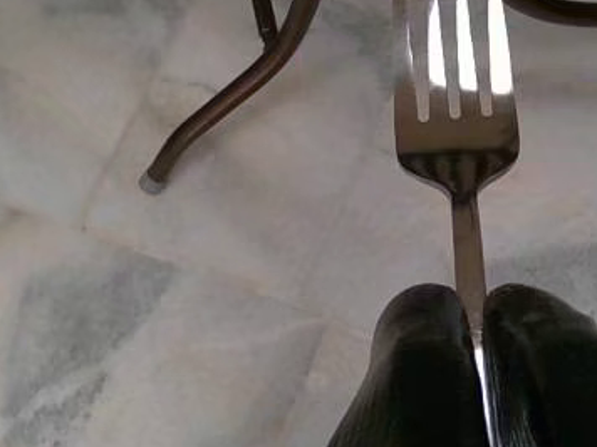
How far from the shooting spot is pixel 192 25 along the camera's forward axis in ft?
2.871

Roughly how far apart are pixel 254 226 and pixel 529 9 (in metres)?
0.367

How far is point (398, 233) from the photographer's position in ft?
2.349

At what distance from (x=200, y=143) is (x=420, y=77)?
28.08 inches

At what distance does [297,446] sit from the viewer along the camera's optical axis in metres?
0.676

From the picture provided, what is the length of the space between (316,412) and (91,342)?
272mm

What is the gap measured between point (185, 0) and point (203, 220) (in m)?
0.300

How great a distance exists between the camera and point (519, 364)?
0.069 metres

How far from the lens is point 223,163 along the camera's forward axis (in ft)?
2.630

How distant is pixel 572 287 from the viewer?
654mm

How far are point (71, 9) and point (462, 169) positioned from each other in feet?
3.007

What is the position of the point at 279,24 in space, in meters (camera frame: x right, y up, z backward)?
(-0.022, 0.242, -0.837)

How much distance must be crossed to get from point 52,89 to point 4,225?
0.605 feet

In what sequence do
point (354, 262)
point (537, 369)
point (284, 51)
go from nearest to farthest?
point (537, 369), point (284, 51), point (354, 262)

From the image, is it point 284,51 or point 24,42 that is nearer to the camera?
point 284,51

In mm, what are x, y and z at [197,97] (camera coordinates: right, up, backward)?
(-122, 152, -842)

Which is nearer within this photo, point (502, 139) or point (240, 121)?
point (502, 139)

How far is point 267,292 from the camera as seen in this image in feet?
2.416

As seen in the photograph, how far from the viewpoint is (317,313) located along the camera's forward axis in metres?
0.713

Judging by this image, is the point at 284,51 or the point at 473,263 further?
the point at 284,51

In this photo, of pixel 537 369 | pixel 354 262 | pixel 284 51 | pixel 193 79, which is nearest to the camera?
pixel 537 369

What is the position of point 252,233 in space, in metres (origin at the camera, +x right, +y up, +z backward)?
(-0.051, -0.012, -0.763)

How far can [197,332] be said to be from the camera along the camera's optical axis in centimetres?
74.4
